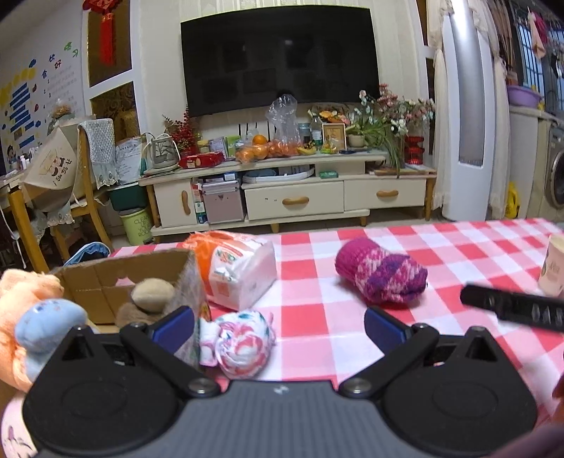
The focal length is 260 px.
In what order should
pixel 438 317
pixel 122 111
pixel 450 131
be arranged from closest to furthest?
pixel 438 317 → pixel 450 131 → pixel 122 111

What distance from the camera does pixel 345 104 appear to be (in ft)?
4.60

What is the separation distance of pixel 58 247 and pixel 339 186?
71.97 inches

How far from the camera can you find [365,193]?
53.52 inches

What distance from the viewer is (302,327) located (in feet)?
0.93

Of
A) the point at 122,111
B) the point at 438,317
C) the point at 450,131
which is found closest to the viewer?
the point at 438,317

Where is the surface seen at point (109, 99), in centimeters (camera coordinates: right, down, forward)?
(-118.1, -101.5, 131.2)

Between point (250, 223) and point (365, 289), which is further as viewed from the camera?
point (250, 223)

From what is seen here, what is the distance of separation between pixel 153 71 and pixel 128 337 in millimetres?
1815

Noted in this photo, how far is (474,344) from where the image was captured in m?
0.07

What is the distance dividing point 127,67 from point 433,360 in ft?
6.50

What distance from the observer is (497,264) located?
330 mm

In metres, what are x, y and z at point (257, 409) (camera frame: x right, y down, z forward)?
(-0.005, 0.037, 0.052)

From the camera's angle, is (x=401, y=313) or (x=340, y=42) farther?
(x=340, y=42)

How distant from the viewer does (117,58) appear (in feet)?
3.83

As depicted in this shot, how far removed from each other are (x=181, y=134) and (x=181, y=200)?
0.42 m

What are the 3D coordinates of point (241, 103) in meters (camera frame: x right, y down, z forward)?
(-0.228, -0.834, 1.363)

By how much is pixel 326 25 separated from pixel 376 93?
1.722 ft

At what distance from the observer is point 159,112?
4.565 ft

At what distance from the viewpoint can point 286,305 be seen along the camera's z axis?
31.8cm

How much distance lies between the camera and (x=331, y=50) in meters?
1.20

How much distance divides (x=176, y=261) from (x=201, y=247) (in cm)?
6.2
